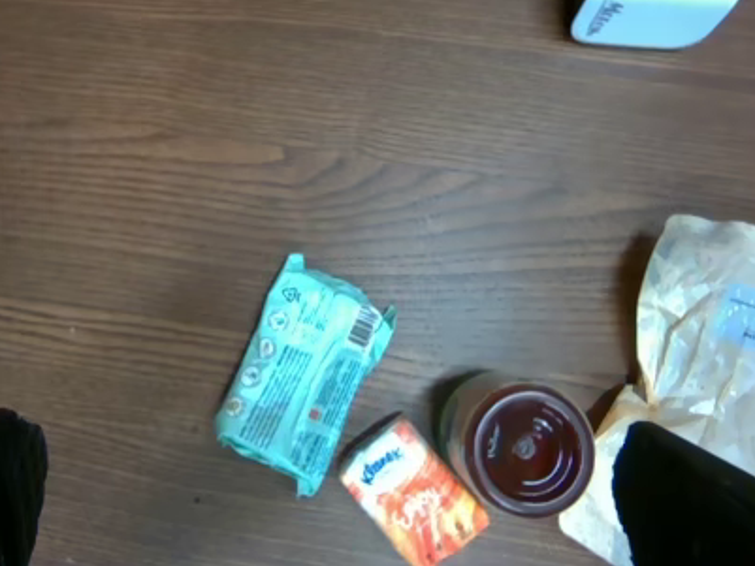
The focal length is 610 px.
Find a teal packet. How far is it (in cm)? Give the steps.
Pixel: (319, 341)
Edge pixels: (259, 460), (346, 282)
Size in pixels = sqrt((346 - 259)^2 + (460 - 282)^2) = 198 px
True size ≈ 11.4 cm
Depth = focal length * true size / size in pixels = 610 * 11.4 / 198 = 35.1 cm
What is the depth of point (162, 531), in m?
0.369
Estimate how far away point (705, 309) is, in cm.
34.8
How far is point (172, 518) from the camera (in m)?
0.370
